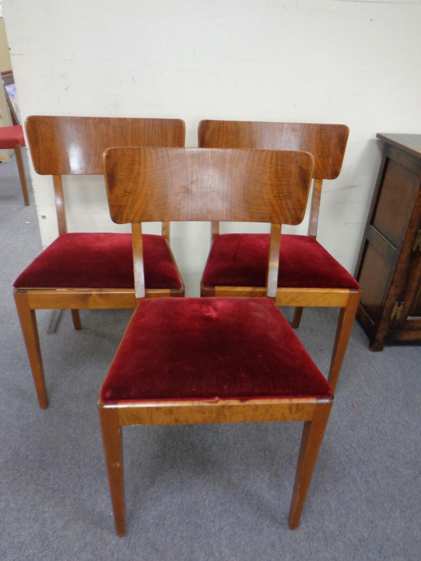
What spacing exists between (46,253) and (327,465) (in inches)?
41.7

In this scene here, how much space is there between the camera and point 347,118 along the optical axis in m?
1.56

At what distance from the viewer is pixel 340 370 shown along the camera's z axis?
1413mm

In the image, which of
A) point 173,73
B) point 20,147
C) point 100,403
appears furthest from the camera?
point 20,147

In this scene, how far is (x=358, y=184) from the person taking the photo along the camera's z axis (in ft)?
5.52

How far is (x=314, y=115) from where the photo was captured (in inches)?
60.8

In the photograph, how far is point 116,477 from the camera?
0.84m

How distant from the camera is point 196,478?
107cm

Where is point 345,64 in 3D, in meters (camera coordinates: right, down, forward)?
(0.51, -0.82, 1.47)

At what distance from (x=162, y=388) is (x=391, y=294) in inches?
43.2

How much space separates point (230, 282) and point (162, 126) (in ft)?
1.95

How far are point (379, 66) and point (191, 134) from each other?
0.76 metres

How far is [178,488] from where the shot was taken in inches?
41.1

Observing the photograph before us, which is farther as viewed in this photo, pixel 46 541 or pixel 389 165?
pixel 389 165

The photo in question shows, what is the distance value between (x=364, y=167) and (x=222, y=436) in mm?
1228

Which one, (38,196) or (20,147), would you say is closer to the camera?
(38,196)

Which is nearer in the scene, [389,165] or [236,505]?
[236,505]

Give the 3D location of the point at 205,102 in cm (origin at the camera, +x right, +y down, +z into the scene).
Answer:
(-2, -68, 149)

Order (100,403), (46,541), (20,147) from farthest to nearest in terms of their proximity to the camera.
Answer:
(20,147)
(46,541)
(100,403)

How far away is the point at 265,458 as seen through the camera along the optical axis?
114 centimetres

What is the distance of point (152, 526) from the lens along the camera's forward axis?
956 millimetres

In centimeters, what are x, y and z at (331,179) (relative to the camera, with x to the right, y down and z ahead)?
(45, -38, 145)

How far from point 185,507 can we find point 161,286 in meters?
0.58
